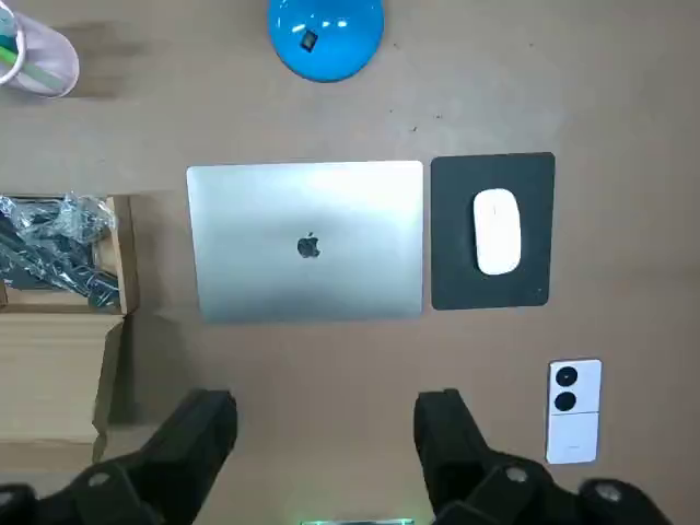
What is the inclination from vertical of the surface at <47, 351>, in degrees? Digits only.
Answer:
61
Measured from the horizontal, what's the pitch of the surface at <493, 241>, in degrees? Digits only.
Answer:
7
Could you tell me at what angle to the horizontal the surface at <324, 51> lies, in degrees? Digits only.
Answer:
6
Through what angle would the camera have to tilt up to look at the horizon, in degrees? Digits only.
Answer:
79
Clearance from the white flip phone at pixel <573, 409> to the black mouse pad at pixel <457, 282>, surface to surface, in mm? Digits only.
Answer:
91
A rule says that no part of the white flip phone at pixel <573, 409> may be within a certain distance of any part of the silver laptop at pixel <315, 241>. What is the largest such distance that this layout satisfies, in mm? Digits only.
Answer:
208
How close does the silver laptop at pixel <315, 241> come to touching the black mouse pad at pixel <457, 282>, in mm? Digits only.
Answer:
13
